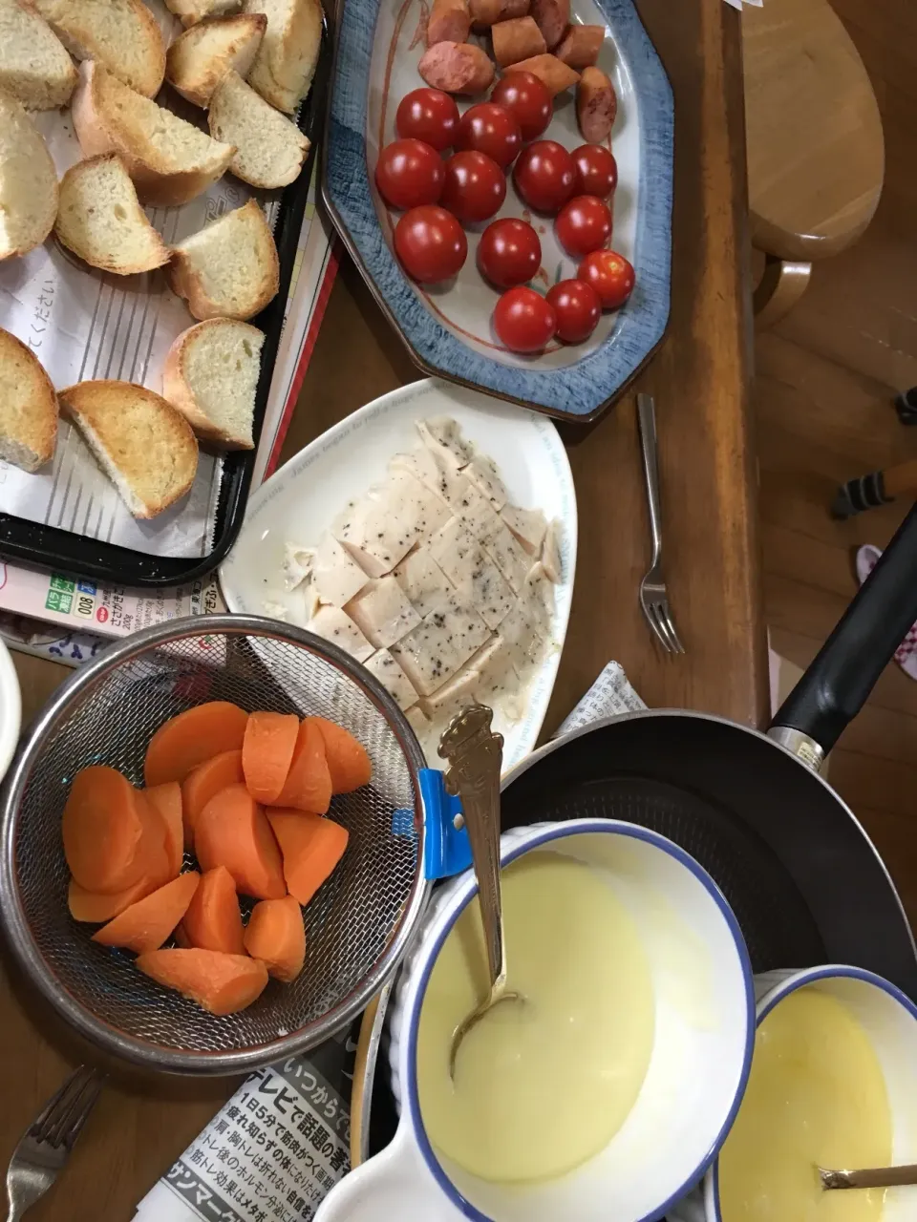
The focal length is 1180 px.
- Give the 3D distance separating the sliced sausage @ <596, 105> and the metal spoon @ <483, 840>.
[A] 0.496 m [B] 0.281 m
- A
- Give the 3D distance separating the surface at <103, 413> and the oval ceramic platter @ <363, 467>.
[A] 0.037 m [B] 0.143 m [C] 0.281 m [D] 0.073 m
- B
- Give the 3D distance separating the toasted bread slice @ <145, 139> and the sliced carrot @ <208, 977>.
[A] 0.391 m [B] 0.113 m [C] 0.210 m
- A
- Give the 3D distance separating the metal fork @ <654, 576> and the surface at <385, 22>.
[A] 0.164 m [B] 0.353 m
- B
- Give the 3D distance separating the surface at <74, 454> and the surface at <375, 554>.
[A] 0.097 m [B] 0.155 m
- B
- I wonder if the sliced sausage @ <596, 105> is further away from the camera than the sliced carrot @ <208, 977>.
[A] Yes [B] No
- A
